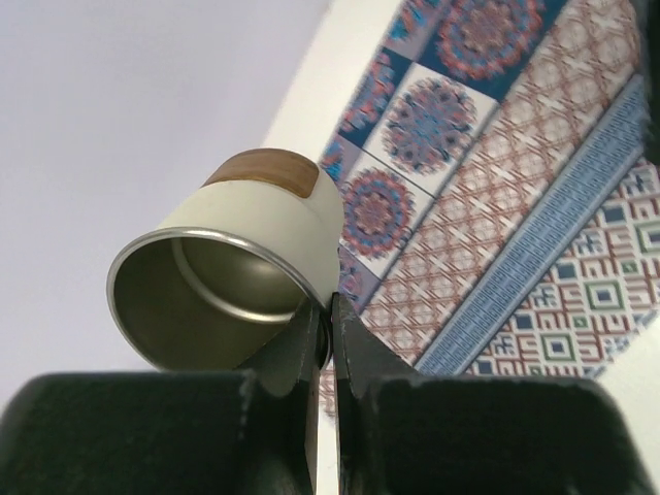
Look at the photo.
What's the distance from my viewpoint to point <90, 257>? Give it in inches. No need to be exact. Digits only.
22
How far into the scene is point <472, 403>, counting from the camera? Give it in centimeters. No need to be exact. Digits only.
3
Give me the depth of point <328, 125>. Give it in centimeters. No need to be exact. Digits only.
54
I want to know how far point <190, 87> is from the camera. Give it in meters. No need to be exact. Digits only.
0.50
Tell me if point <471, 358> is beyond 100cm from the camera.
Nope
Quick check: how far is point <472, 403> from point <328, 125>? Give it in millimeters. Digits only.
541
